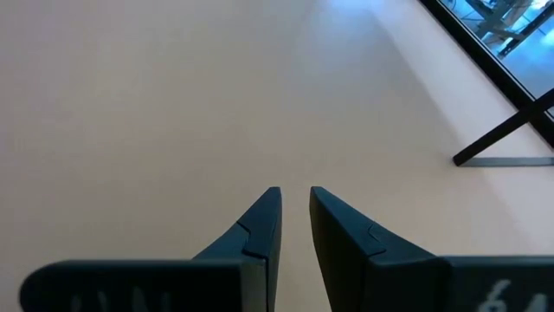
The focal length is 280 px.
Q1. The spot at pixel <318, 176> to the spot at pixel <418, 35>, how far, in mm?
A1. 349 millimetres

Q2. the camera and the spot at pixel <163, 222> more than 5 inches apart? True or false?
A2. true

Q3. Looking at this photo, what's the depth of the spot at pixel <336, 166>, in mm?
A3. 225 millimetres

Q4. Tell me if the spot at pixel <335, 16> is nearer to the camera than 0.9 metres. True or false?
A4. true

